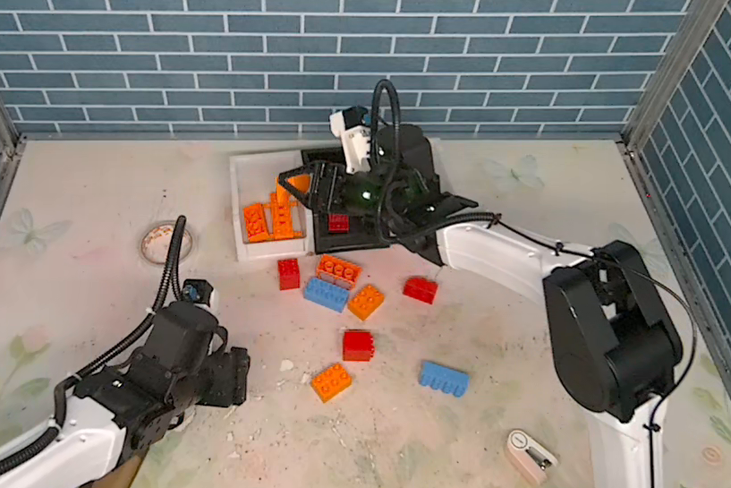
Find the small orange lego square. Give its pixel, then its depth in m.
(367, 301), 0.993 m
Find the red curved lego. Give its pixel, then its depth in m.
(413, 287), 1.005 m
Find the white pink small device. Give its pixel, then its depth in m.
(529, 455), 0.848 m
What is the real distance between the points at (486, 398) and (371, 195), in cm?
34.1
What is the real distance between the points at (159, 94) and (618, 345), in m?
0.882
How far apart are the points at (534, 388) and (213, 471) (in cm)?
45.9
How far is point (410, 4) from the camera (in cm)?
104.9
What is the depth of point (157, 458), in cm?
86.3
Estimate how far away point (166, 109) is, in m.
1.222
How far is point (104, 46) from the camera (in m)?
1.111
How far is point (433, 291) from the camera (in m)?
1.011
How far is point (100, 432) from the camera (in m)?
0.570
